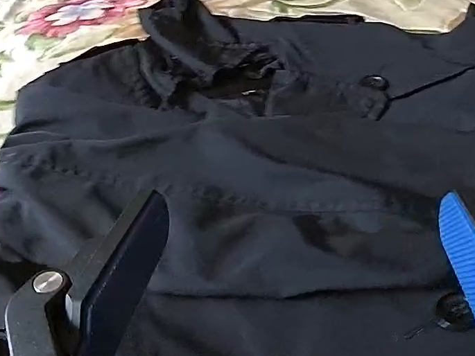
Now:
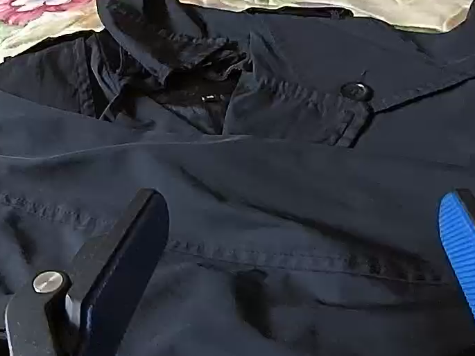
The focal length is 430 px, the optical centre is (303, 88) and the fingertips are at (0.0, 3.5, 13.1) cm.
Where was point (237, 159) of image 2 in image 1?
[290, 132]
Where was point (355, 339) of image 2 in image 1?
[397, 256]
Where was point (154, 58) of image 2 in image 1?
[200, 60]
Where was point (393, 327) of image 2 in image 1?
[425, 246]
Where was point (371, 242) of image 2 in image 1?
[401, 189]
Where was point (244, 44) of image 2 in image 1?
[275, 48]
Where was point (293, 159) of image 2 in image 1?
[334, 130]
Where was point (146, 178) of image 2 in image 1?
[213, 151]
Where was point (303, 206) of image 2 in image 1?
[346, 165]
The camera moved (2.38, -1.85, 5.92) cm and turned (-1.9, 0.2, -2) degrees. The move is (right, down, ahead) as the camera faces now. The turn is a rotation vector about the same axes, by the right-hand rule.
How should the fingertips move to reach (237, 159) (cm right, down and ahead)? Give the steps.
Same point in image 1: (290, 132)
Lens distortion: small
With the camera's turn undone = (290, 132) rotated by (1.9, -0.2, 2) degrees = (287, 117)
Parallax in x = 287 − 237 = 50 px
Pixels from centre = 287 − 303 = -16 px
Depth = (focal length × move right − pixels from centre × move ahead) / parallax = (430 × 2.38 − (-16) × 5.92) / 50 = (1023.4 − (-94.72)) / 50 = 1118.12 / 50 = 22.4 cm
Right of the camera = (x − centre x) × depth / focal length = (237 − 303) × 22.4 / 430 = -3.4 cm
Down from the camera = (y − centre y) × depth / focal length = (159 − 88) × 22.4 / 430 = 3.7 cm
Offset = (right, down, depth) − fingertips = (-3.4, 3.7, 22.4) − (0.0, 3.5, 13.1) = (-3.4, 0.2, 9.3) cm
Would closing now pinch that exact spot? no
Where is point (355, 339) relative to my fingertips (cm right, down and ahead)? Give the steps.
Same point in image 1: (397, 256)
Lens distortion: too large to triangulate
Estimated depth ≈ 15.1 cm
Right of the camera ≈ 2.1 cm
Down from the camera ≈ 10.1 cm
Offset = (right, down, depth) − fingertips = (2.1, 10.1, 15.1) − (0.0, 3.5, 13.1) = (2.1, 6.6, 2.0) cm
Would closing now pinch that exact spot? no
